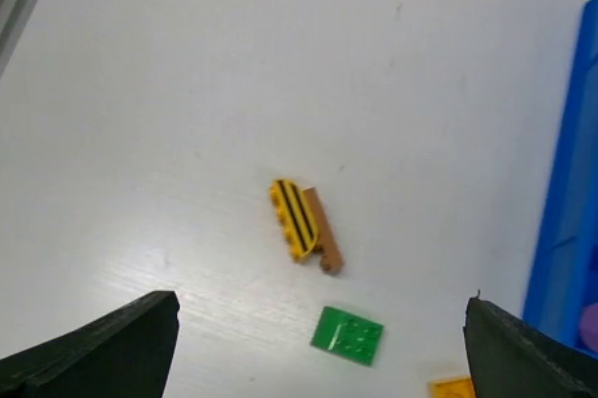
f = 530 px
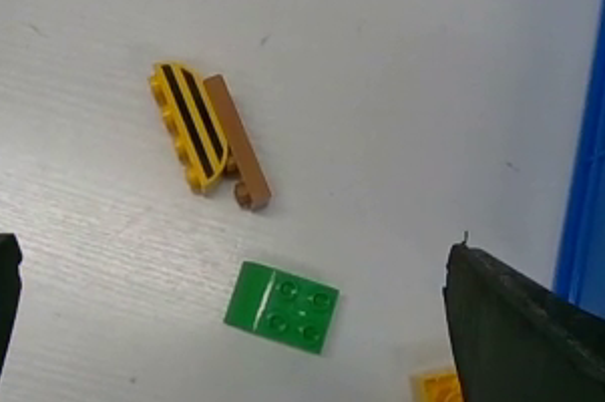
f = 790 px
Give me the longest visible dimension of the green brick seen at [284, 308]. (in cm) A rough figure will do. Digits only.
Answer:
5
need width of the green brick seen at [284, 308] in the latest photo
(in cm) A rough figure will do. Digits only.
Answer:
3
